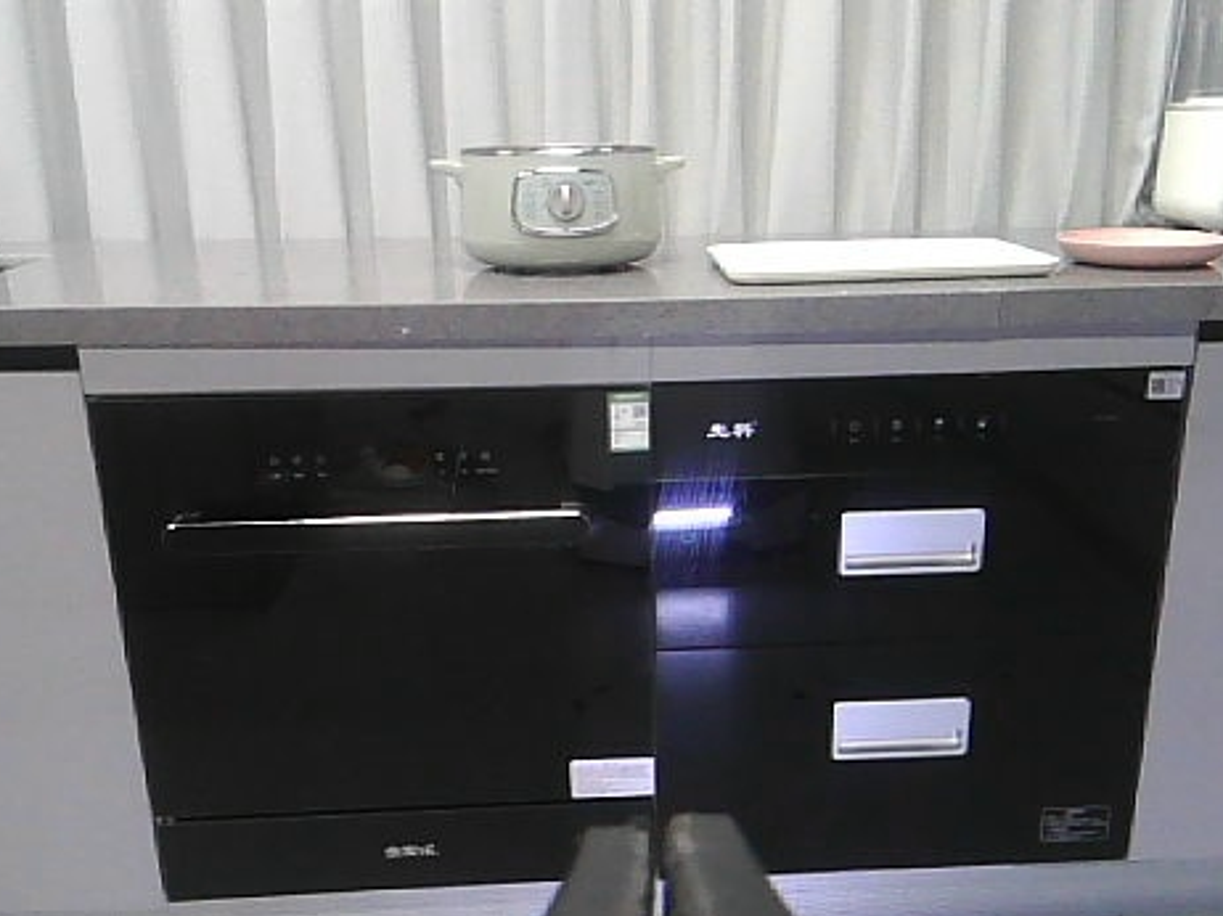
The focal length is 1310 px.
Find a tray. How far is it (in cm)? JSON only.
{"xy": [882, 258], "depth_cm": 154.9}
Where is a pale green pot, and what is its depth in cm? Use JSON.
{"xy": [559, 210], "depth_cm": 146.4}
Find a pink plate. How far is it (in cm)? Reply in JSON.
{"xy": [1147, 244], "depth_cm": 147.5}
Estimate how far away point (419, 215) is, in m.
1.923
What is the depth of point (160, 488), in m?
1.385
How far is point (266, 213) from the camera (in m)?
1.929
